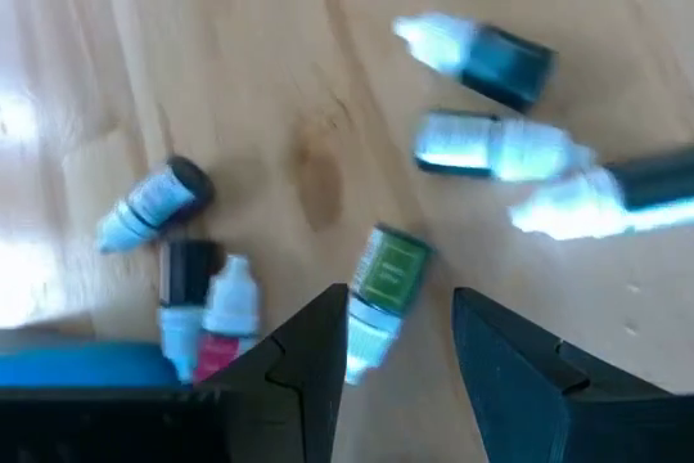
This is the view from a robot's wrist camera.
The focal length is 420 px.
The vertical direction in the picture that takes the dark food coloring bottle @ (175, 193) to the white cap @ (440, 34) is up.
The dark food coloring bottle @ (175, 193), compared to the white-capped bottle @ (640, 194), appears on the left side in the image.
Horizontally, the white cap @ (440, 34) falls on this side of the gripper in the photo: right
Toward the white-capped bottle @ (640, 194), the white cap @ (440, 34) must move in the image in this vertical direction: down.
